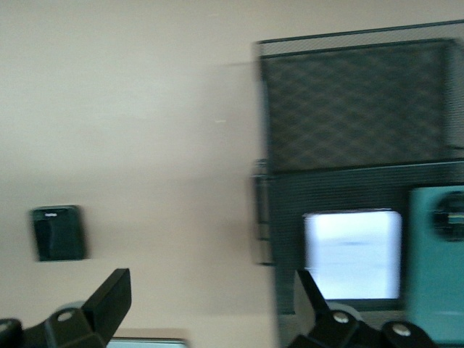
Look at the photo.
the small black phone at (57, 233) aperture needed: 0.074 m
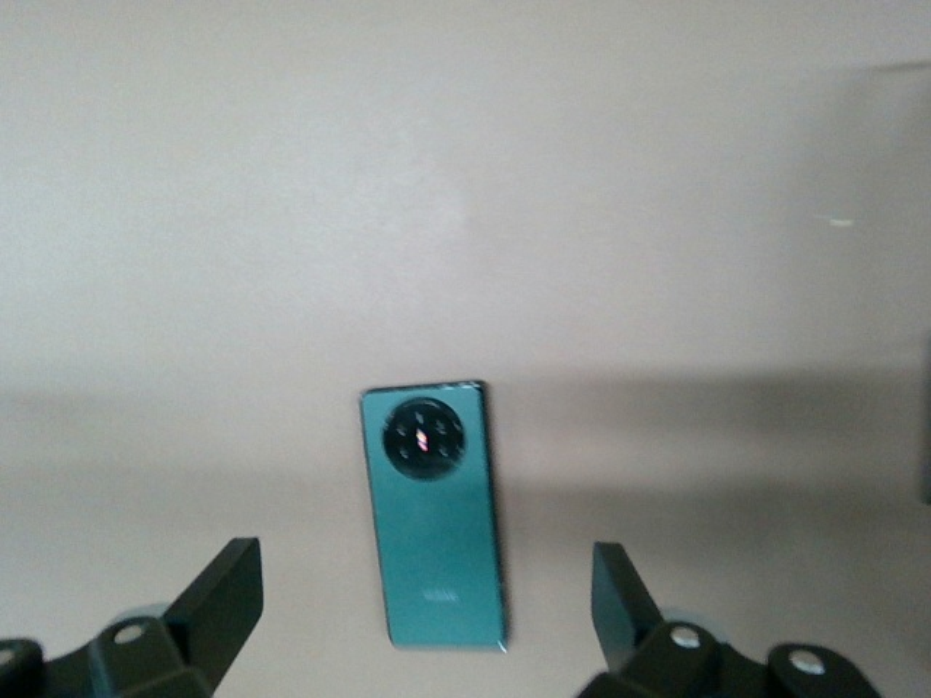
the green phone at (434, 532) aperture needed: 0.071 m
